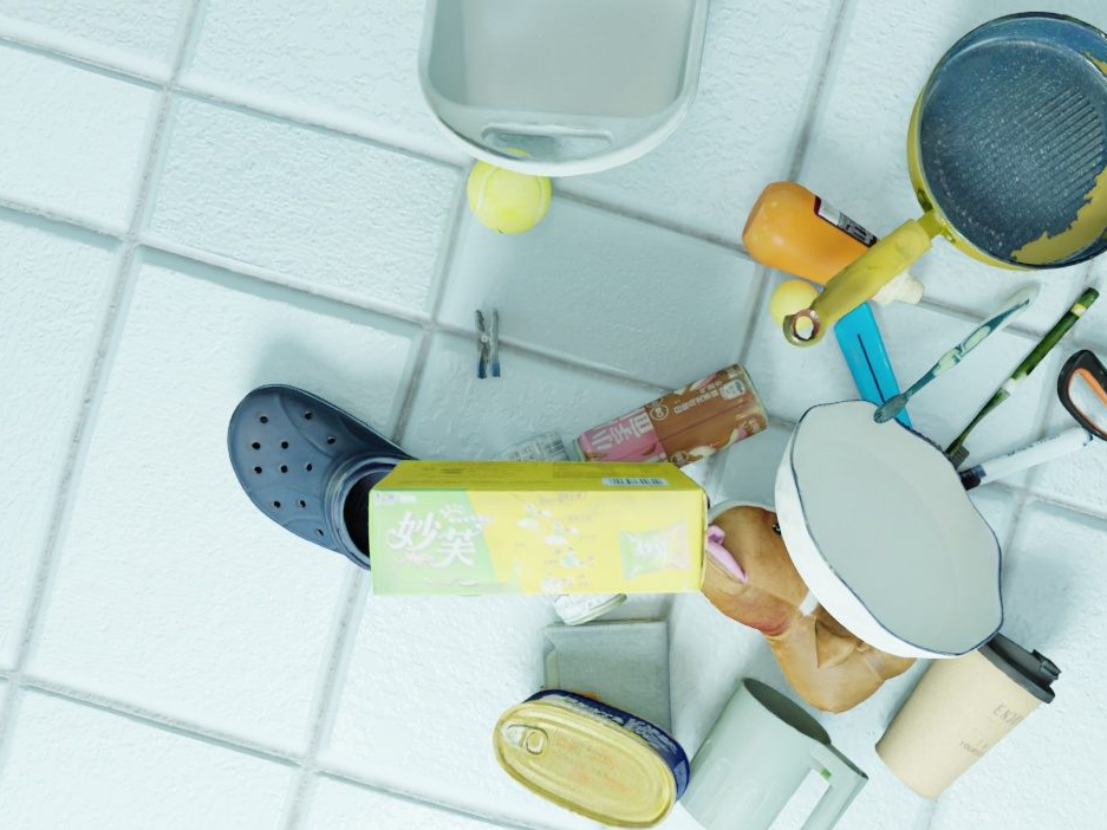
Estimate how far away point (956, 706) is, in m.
0.796
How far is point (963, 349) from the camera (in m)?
0.831
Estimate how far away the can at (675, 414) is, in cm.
85.0
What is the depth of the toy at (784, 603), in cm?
81.0
